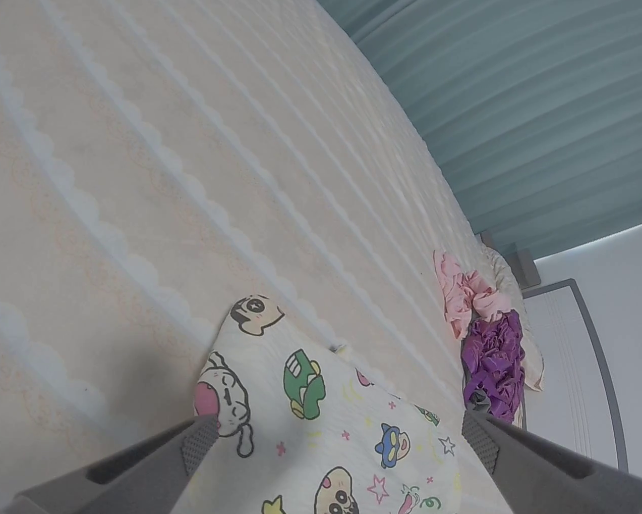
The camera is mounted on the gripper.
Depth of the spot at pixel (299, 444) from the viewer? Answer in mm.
131 mm.

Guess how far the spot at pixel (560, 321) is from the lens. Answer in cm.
The camera is 105.0 cm from the spot at pixel (560, 321).

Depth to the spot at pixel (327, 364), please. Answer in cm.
It's about 18.5 cm away.

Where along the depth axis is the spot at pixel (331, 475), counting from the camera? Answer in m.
0.134 m or so.

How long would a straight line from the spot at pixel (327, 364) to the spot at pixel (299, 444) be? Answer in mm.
The distance is about 65 mm.

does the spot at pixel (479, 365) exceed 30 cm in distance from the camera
Yep.

